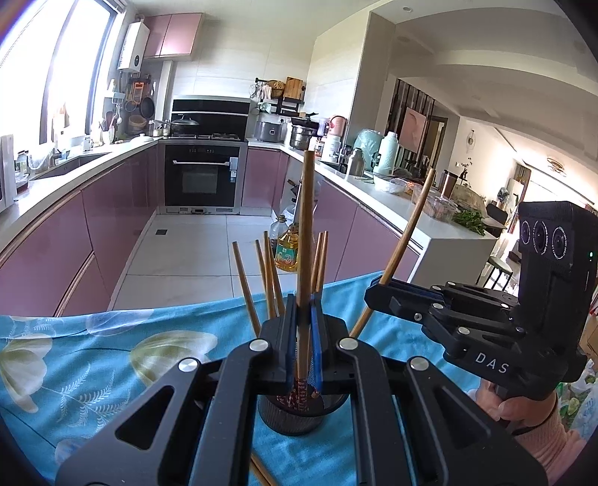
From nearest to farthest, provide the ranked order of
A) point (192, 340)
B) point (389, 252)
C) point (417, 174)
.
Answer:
point (192, 340) < point (389, 252) < point (417, 174)

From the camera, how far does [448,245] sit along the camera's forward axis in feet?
2.184

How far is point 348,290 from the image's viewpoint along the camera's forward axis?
468 millimetres

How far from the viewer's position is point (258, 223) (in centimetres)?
236.1

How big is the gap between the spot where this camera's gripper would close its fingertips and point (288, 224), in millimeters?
1858

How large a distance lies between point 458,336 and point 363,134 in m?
1.710

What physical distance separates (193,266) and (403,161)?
351.3 centimetres

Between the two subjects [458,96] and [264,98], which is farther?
[458,96]

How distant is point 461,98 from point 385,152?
3.127m

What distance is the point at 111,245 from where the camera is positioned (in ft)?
3.359

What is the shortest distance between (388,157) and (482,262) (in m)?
0.883

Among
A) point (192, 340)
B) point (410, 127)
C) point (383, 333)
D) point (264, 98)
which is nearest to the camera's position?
point (192, 340)

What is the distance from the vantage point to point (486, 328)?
0.299 ft

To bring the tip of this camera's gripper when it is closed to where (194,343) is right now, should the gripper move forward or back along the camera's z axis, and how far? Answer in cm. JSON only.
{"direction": "forward", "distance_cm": 15.5}

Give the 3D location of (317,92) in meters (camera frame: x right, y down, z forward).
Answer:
(0.177, -1.605, 2.110)

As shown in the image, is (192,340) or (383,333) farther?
(383,333)

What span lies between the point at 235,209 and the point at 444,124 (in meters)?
4.211

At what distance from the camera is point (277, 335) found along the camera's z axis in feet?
0.291

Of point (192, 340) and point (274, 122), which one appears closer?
point (192, 340)

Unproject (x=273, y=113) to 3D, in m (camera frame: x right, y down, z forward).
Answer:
(-0.340, -1.527, 2.439)

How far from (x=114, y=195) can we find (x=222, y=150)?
1.226 meters

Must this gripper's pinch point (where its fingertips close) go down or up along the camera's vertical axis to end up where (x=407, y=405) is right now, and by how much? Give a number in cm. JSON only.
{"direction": "down", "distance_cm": 1.9}

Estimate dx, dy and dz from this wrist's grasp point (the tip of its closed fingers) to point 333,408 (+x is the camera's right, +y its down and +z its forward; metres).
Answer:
(0.028, 0.111, 0.030)

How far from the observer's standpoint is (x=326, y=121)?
1751 millimetres

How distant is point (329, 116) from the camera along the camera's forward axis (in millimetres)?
1873

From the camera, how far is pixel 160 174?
6.300 feet

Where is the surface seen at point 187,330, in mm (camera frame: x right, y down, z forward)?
(-173, 135, 301)
